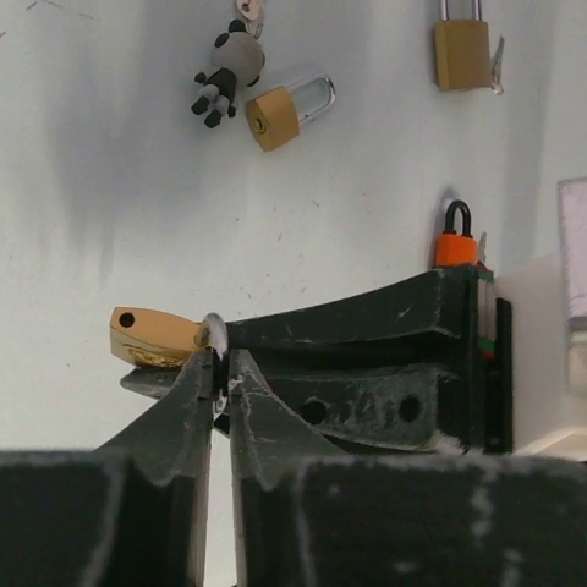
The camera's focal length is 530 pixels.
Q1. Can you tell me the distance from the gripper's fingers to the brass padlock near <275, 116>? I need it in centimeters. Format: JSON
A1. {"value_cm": 18.8}

